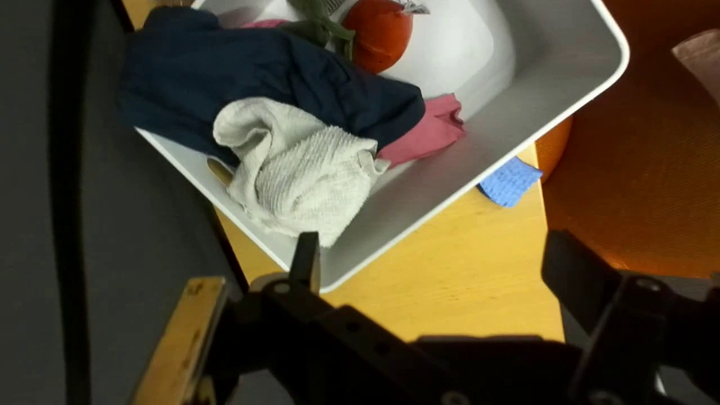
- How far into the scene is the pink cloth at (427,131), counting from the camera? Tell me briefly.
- I'd say 49.4 cm.
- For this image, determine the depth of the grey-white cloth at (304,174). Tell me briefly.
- Its depth is about 42.0 cm.
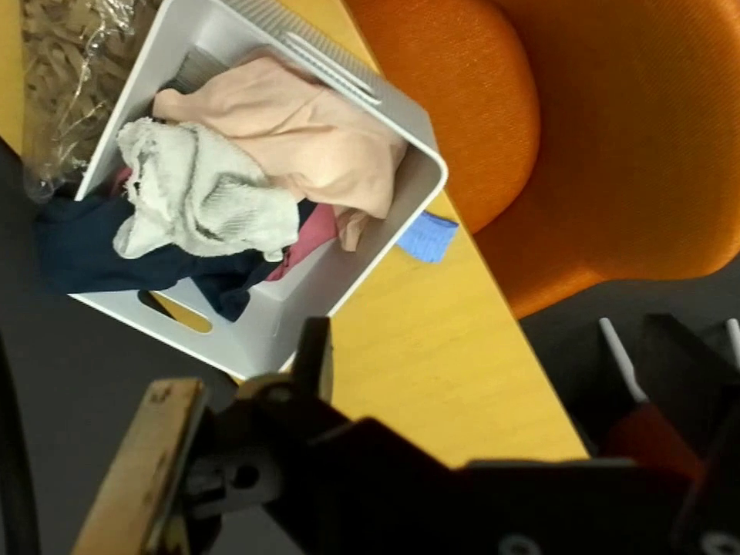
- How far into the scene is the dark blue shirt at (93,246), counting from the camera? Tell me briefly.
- I'd say 61.8 cm.
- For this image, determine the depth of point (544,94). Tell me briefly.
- Its depth is about 92.4 cm.
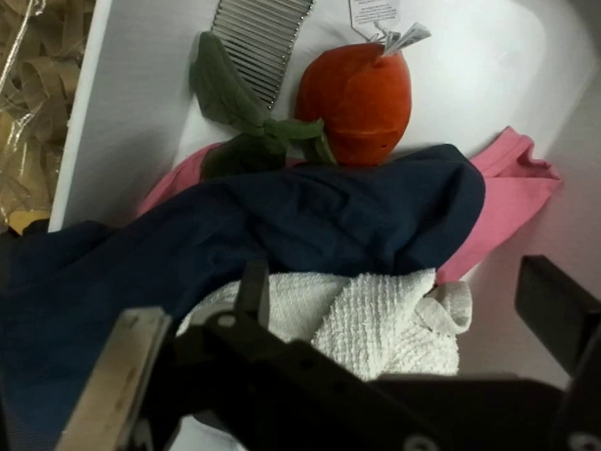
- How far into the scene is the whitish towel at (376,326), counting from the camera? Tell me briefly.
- I'd say 26.1 cm.
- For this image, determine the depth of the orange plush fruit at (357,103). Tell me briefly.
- Its depth is about 27.3 cm.
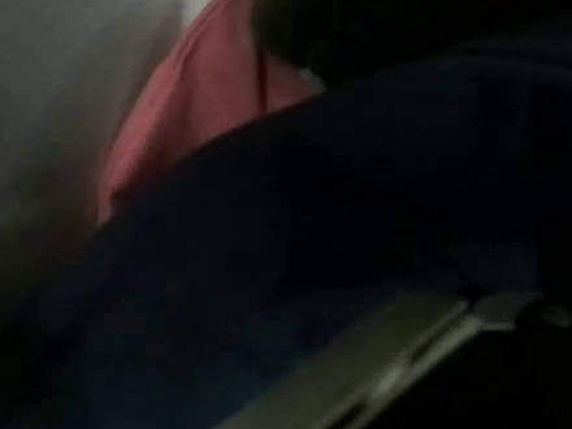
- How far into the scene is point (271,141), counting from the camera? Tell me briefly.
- I'd say 18.1 cm.
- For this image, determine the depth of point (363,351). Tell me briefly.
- Its depth is about 11.8 cm.
